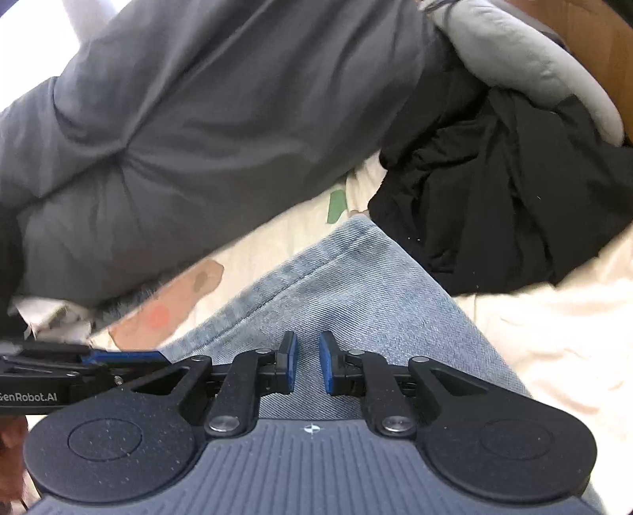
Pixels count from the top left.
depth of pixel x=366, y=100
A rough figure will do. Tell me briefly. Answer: About 29 cm from the camera.
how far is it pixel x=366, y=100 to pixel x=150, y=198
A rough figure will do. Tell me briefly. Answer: Around 30 cm, point to point.
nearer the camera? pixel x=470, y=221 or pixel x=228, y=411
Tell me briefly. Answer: Should be pixel x=228, y=411.
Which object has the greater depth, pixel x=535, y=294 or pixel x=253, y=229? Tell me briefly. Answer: The more distant is pixel x=253, y=229.
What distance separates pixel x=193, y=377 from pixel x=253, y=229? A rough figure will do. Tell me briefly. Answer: Roughly 33 cm.
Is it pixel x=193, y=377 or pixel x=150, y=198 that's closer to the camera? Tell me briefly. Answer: Pixel x=193, y=377, I think.
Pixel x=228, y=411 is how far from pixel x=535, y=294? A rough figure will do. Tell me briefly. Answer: About 23 cm.
